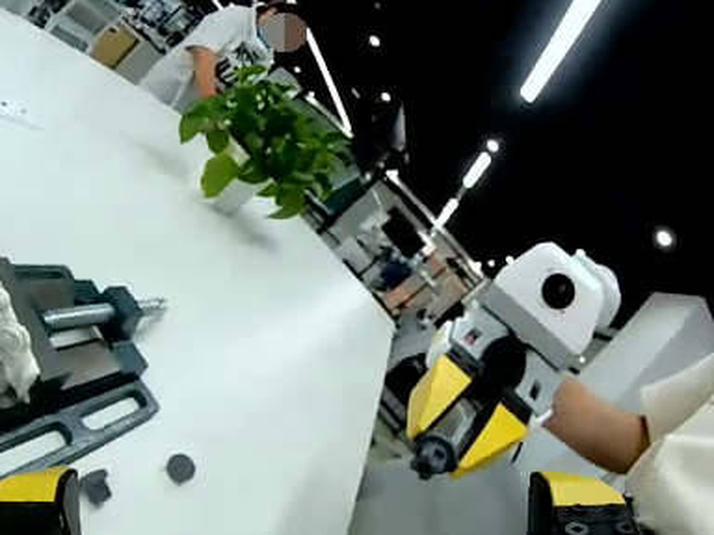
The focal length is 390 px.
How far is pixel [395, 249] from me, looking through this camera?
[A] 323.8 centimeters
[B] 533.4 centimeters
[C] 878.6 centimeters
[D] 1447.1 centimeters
B
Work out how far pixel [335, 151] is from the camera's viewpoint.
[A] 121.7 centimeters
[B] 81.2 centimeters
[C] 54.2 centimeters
B
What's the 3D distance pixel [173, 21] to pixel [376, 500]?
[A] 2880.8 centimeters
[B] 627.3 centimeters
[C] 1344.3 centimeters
B
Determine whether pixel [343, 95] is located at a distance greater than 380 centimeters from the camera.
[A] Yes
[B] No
A
